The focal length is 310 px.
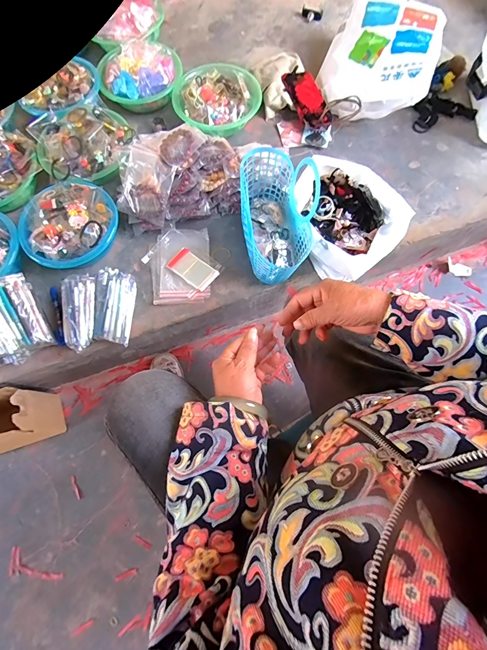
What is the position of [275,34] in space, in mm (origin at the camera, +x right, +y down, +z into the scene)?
(108, -983, 1043)

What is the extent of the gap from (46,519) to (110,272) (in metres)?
0.639

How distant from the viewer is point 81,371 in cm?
82.0

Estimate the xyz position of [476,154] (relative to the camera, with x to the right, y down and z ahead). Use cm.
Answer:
(66.6, -48.7, 87.9)

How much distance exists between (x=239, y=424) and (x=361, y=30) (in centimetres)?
112.5

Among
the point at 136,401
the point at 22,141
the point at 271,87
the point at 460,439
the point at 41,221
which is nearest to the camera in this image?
the point at 460,439

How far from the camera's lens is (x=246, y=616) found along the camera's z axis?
0.198m

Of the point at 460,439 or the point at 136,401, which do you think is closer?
the point at 460,439

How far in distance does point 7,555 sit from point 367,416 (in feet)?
3.143

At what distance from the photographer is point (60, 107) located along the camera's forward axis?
0.831 m

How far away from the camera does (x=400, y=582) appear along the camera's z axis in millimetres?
129

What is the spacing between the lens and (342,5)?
111.9 centimetres

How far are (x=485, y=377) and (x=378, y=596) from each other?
275mm

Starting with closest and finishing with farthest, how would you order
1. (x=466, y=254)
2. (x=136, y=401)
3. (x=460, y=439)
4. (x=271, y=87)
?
(x=460, y=439) < (x=136, y=401) < (x=271, y=87) < (x=466, y=254)

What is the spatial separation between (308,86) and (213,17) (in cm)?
49.4

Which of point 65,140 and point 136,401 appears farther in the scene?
point 65,140

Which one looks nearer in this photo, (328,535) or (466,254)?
(328,535)

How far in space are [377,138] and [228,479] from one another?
97.9 cm

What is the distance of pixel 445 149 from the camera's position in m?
0.883

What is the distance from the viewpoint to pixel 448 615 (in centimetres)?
11.8

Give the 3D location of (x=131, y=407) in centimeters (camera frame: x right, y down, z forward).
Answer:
(-13.6, 10.1, 37.4)

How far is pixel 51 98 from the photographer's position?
0.836 metres

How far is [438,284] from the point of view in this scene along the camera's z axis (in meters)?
0.957
